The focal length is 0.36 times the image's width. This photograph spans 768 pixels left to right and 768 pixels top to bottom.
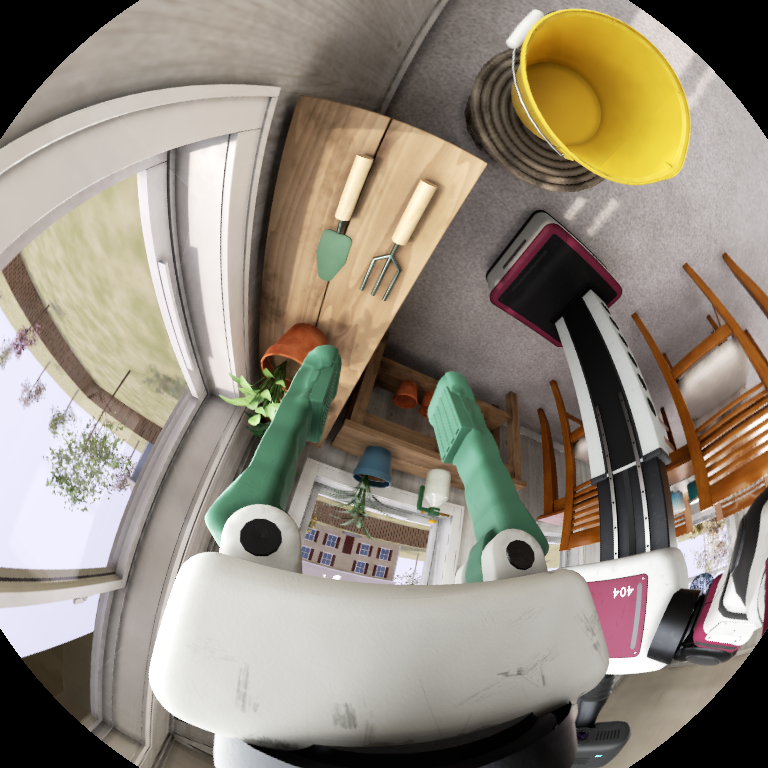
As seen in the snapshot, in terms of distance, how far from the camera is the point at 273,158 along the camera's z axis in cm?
32.4

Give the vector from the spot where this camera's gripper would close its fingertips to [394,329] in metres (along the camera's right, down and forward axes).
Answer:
(0.054, -0.290, 1.302)

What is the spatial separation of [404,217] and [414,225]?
2.0 centimetres

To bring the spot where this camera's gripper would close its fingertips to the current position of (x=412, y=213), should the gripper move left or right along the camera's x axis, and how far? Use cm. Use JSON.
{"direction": "right", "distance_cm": 4.0}

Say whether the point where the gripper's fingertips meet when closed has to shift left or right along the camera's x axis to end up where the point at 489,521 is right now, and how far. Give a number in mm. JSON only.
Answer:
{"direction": "right", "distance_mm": 32}

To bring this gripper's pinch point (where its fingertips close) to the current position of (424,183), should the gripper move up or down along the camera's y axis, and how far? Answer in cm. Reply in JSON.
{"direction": "up", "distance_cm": 27.9}

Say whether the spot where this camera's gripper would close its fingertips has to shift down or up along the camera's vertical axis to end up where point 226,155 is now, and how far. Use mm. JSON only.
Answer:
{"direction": "up", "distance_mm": 293}

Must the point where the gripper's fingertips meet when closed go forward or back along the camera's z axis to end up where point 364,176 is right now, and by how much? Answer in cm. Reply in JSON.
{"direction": "forward", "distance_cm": 18.1}

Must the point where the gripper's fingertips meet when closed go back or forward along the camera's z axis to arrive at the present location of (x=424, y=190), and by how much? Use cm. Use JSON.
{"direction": "forward", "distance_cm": 17.9}

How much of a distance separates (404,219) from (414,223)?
1.6 cm

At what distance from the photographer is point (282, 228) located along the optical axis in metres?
0.423

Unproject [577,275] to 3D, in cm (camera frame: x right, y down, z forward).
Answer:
(65.8, -36.9, 72.0)

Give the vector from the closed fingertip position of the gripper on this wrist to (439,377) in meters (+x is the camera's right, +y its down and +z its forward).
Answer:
(0.339, -0.041, 1.526)

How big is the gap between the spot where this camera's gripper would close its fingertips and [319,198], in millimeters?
399

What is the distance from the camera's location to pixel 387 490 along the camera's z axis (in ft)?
4.149

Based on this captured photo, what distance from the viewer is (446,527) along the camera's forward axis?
131.0cm

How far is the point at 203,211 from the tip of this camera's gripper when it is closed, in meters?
0.404

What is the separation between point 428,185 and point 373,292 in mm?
231

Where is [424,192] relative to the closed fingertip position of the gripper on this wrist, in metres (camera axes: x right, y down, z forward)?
(0.055, -0.269, 0.181)

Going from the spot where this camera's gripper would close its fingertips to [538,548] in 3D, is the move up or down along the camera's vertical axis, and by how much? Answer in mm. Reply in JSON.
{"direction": "down", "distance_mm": 45}
